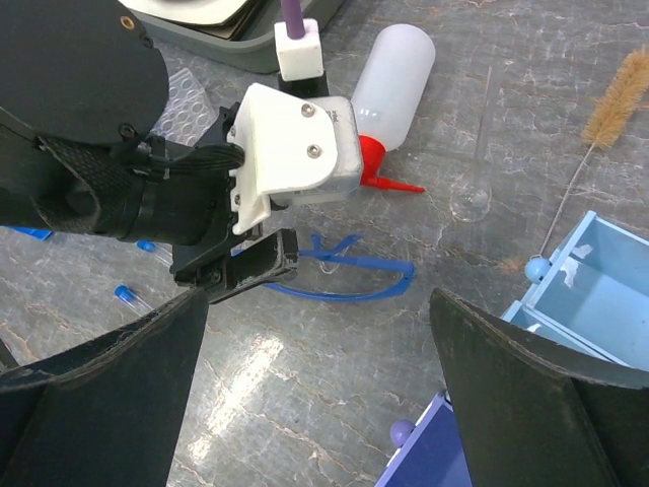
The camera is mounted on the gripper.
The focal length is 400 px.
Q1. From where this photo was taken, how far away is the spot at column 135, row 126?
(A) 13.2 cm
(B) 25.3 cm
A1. A

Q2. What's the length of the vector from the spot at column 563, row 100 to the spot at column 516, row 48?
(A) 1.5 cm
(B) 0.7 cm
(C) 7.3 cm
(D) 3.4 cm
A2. C

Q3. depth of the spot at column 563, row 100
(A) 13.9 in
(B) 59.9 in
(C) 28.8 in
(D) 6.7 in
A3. A

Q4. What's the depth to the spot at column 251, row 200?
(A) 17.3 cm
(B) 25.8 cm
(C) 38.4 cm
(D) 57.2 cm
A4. A

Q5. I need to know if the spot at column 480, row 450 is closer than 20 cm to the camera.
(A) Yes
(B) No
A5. A

